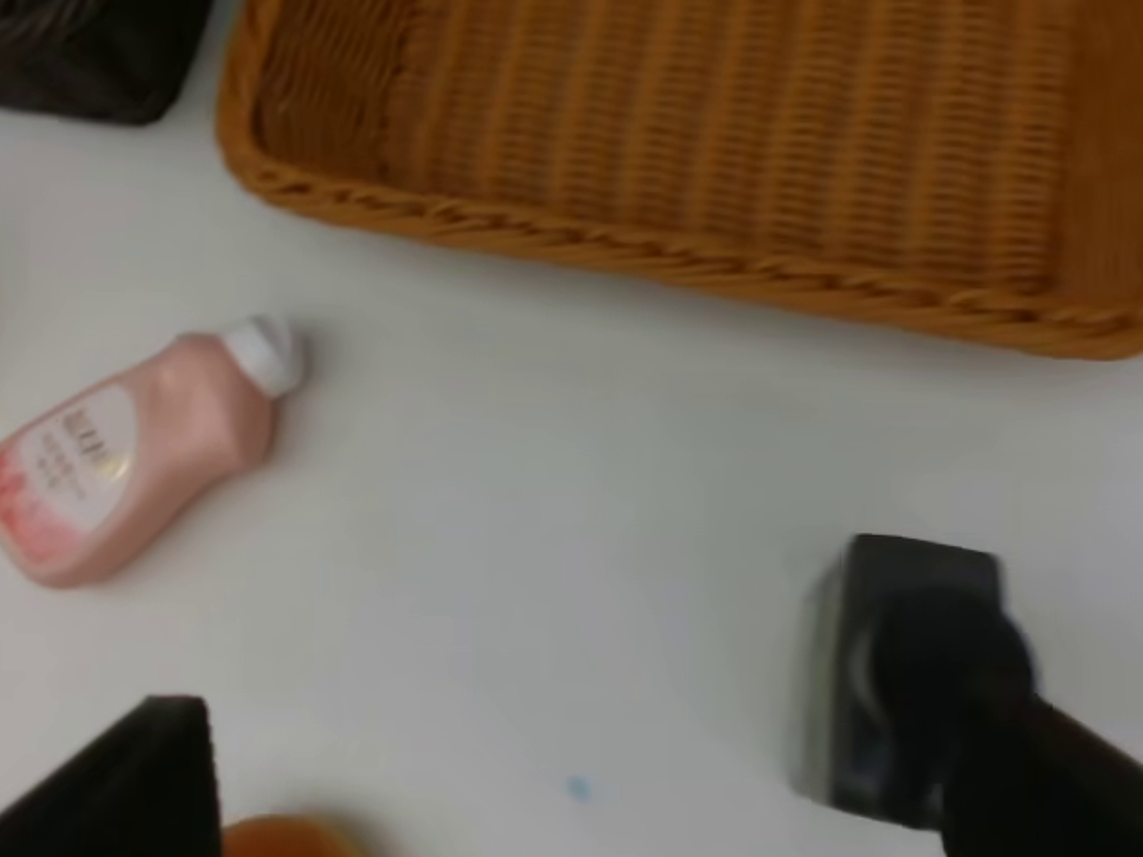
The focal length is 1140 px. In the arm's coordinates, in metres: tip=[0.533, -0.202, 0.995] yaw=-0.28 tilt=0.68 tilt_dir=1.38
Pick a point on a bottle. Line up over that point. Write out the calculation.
Bottle: pixel (81, 488)
Spot straight below the gripper: (585, 773)
Error right in the picture ~ -0.164 m
Error up in the picture ~ 0.091 m
Picture right, in the arm's axes = (cos(yaw), sin(yaw)) = (cos(-0.28), sin(-0.28)) = (0.961, -0.276)
Picture up, in the arm's axes = (-sin(yaw), cos(yaw)) = (0.276, 0.961)
Move = error right * picture right + error up * picture up = -0.164 * (0.961, -0.276) + 0.091 * (0.276, 0.961) = (-0.132, 0.133) m
Target = tip + move = (0.533, -0.202) + (-0.132, 0.133) = (0.401, -0.069) m
Length of the move = sqrt((-0.132)**2 + 0.133**2) = 0.187 m
Already lined up (within 0.02 m)? 0.187 >= 0.02, so no
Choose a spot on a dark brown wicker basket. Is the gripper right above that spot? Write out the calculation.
Dark brown wicker basket: pixel (108, 61)
Spot straight below the gripper: (585, 773)
Error right in the picture ~ -0.156 m
Error up in the picture ~ 0.231 m
Picture right, in the arm's axes = (cos(yaw), sin(yaw)) = (cos(-0.28), sin(-0.28)) = (0.961, -0.276)
Picture up, in the arm's axes = (-sin(yaw), cos(yaw)) = (0.276, 0.961)
Move = error right * picture right + error up * picture up = -0.156 * (0.961, -0.276) + 0.231 * (0.276, 0.961) = (-0.086, 0.265) m
Target = tip + move = (0.533, -0.202) + (-0.086, 0.265) = (0.447, 0.063) m
Length of the move = sqrt((-0.086)**2 + 0.265**2) = 0.279 m
Lined up (within 0.02 m)? 0.279 >= 0.02, so no
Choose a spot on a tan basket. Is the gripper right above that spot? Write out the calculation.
Tan basket: pixel (919, 164)
Spot straight below the gripper: (585, 773)
Error right in the picture ~ 0.125 m
Error up in the picture ~ 0.214 m
Picture right, in the arm's axes = (cos(yaw), sin(yaw)) = (cos(-0.28), sin(-0.28)) = (0.961, -0.276)
Picture up, in the arm's axes = (-sin(yaw), cos(yaw)) = (0.276, 0.961)
Move = error right * picture right + error up * picture up = 0.125 * (0.961, -0.276) + 0.214 * (0.276, 0.961) = (0.179, 0.171) m
Target = tip + move = (0.533, -0.202) + (0.179, 0.171) = (0.712, -0.031) m
Length of the move = sqrt(0.179**2 + 0.171**2) = 0.248 m
Lined up (within 0.02 m)? 0.248 >= 0.02, so no
